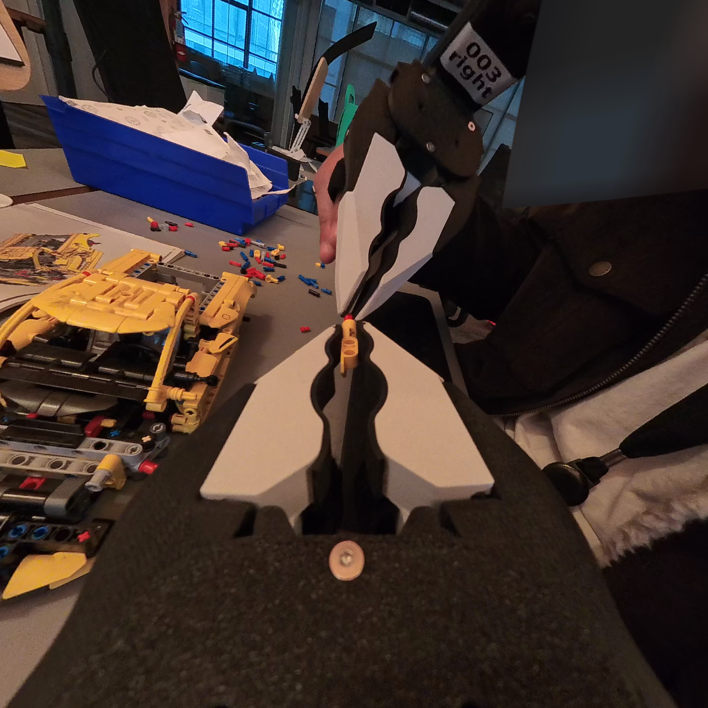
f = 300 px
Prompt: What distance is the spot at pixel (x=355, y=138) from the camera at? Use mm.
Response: I'd estimate 160 millimeters.

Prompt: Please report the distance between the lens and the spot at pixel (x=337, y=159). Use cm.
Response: Somewhere near 19.3 centimeters.

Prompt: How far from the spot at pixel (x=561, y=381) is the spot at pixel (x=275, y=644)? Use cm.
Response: Approximately 30.2 centimeters.

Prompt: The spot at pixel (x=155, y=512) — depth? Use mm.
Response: It's 60 millimeters away.

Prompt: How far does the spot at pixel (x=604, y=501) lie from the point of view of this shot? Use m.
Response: The spot at pixel (x=604, y=501) sits about 0.216 meters away.

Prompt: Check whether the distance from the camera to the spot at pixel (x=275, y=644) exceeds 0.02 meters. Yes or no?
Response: yes

